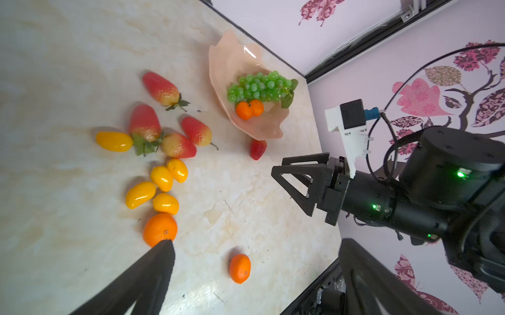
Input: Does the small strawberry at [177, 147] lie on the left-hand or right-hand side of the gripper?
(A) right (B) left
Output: (B) left
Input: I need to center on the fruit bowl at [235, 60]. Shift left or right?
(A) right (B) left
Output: (B) left
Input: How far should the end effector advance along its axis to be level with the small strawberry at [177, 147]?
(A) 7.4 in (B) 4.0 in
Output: (A) 7.4 in
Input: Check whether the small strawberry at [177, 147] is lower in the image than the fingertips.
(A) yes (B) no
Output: (B) no
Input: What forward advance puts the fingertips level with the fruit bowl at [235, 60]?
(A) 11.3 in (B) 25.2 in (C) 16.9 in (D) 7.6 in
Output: (C) 16.9 in
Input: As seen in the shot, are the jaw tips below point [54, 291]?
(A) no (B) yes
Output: (A) no
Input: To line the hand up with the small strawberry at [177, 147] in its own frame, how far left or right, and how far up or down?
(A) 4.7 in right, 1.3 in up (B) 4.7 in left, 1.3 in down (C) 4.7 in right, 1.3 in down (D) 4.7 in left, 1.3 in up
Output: (B) 4.7 in left, 1.3 in down
